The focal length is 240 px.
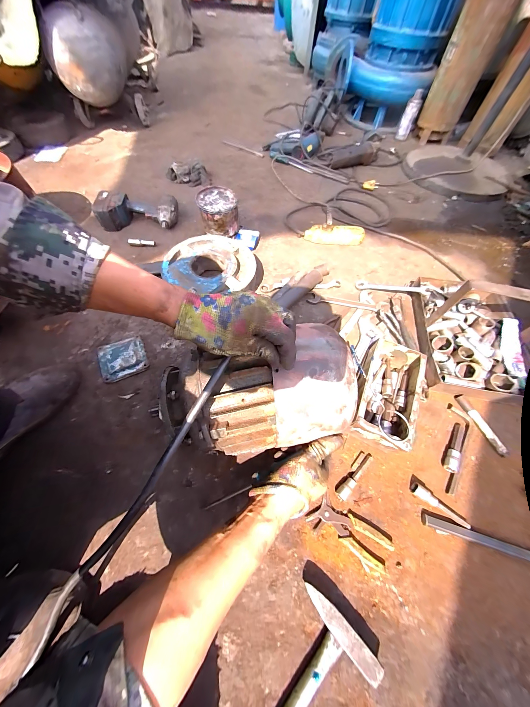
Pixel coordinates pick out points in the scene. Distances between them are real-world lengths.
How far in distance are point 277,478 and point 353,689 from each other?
302 millimetres

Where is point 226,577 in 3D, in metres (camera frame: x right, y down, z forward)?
(-0.041, 0.239, 0.254)

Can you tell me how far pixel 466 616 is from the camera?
36.1cm

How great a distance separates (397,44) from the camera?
106.1 centimetres

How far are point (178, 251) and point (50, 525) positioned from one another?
0.632 meters

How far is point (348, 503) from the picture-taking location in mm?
433

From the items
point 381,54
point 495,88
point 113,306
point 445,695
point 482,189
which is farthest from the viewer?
point 381,54

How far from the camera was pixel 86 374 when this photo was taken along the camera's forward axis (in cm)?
52.8

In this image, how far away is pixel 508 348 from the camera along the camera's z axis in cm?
55.3

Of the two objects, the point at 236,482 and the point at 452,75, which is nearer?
the point at 236,482

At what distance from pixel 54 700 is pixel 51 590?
22.4 cm

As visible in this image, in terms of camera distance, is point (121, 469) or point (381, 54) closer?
point (121, 469)

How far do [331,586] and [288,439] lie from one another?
0.246m

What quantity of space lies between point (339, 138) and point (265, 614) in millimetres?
1766

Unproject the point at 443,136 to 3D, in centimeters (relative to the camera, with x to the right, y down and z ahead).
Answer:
(86.5, -105.0, 115.6)

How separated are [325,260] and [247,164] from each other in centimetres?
70.1

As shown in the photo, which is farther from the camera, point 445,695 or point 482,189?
point 482,189

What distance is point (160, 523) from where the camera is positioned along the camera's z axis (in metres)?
0.403

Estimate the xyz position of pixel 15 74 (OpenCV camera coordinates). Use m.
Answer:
(-1.030, -1.152, 0.984)

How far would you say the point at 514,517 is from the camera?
0.427m

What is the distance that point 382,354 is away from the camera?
54.3cm

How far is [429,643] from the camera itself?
13.81 inches

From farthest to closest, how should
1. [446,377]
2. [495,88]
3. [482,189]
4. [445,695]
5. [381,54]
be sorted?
[381,54], [495,88], [482,189], [446,377], [445,695]
